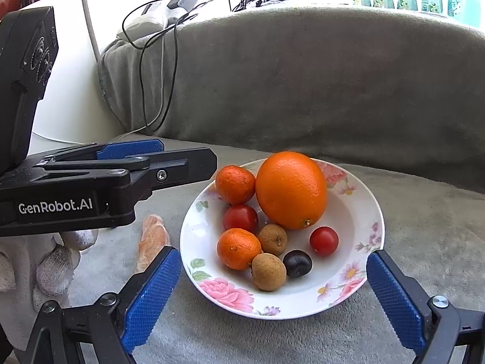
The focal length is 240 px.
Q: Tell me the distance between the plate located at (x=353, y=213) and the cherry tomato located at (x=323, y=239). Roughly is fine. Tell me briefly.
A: Best guess: 4 centimetres.
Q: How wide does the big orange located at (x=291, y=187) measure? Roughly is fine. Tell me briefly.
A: 6 centimetres wide.
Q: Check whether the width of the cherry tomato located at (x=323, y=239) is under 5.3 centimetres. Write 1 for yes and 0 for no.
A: 1
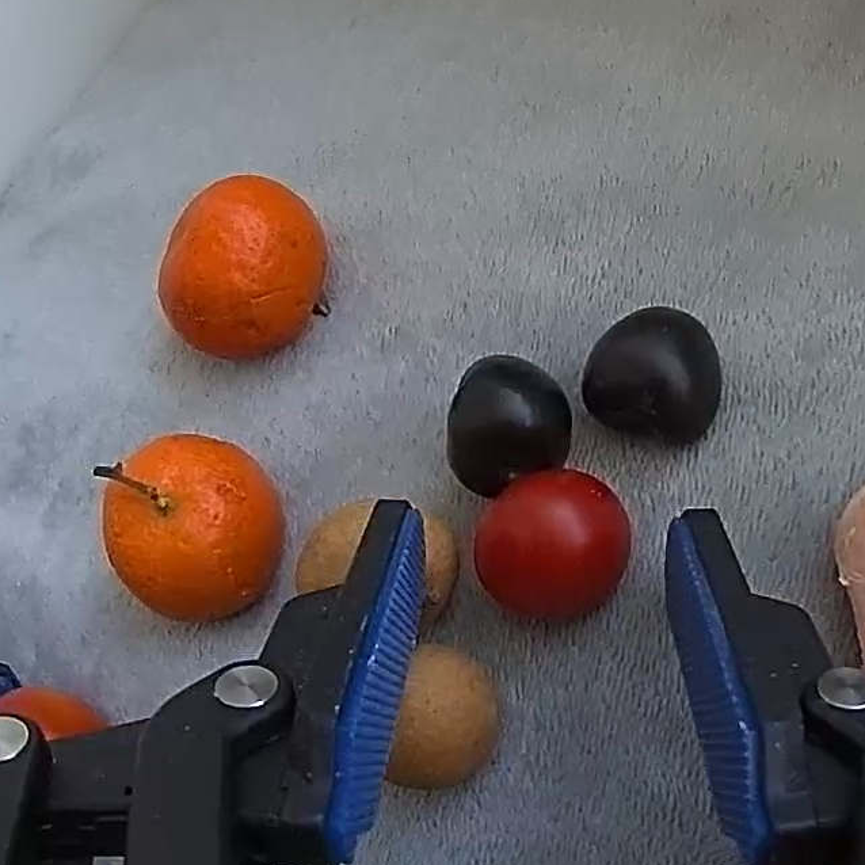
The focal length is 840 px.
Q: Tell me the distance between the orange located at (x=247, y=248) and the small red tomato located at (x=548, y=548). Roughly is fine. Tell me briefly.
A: Best guess: 9 centimetres.
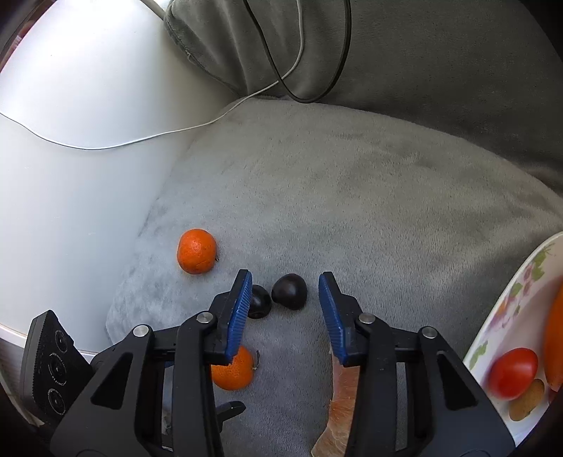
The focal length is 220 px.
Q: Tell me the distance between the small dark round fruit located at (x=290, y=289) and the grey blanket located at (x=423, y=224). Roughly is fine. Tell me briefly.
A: Best guess: 9 centimetres.
